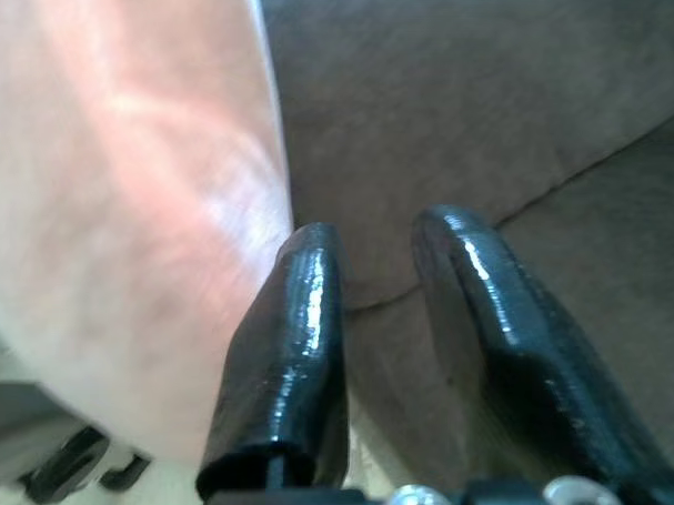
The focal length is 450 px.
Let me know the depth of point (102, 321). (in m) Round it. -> 0.14 m
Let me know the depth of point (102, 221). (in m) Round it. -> 0.13 m
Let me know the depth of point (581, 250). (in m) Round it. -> 0.37 m
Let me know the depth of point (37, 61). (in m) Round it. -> 0.13 m
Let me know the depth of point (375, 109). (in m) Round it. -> 0.31 m
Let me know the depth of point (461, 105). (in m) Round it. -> 0.31 m
